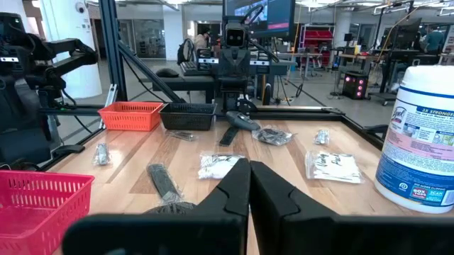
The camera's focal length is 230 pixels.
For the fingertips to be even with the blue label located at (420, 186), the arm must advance 193 millimeters.
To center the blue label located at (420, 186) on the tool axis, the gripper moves 277 millimeters right and 145 millimeters down.
